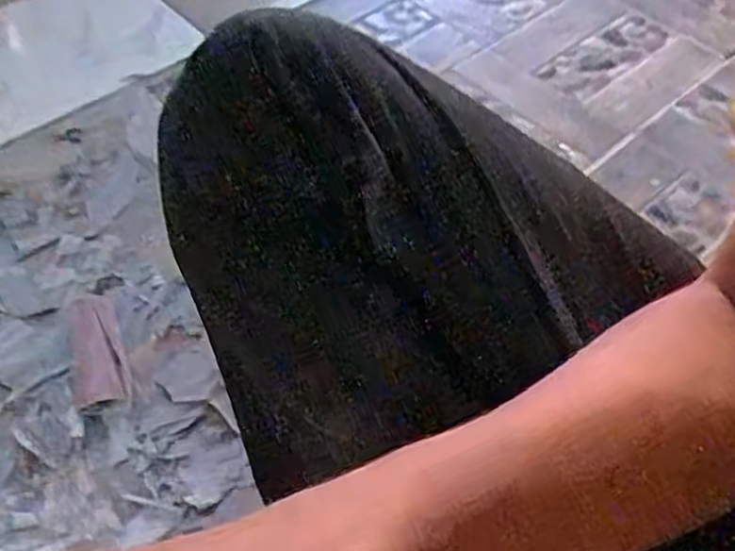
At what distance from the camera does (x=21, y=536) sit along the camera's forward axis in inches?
19.85

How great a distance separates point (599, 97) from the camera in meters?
0.814

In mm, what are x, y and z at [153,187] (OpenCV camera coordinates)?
(-203, -84, 698)

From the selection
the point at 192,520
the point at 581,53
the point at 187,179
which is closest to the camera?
the point at 187,179

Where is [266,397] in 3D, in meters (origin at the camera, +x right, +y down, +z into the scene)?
(-0.060, 0.072, 0.435)

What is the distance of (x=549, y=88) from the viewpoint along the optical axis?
0.824 metres

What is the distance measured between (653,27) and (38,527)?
85.1 cm

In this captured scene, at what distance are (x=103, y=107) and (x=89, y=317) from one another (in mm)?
279

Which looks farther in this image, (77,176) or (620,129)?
(620,129)

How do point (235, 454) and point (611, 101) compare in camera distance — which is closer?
point (235, 454)

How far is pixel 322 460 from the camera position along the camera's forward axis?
45.1 cm

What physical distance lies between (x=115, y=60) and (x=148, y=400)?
50.8cm

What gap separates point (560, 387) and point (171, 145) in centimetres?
22.7

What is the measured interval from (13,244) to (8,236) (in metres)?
0.013

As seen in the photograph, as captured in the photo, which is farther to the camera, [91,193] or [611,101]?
[611,101]

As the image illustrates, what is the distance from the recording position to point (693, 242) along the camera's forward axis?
2.269 feet

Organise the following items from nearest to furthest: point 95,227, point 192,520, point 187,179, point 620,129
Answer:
point 187,179
point 192,520
point 95,227
point 620,129

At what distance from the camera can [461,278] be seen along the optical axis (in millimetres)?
435

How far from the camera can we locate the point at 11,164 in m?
0.700

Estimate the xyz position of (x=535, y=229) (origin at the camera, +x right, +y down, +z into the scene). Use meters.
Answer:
(0.098, -0.027, 0.431)

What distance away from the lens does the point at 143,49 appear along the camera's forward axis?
2.897ft

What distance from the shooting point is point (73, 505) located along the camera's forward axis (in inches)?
20.25

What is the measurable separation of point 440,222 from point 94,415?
30.7 cm
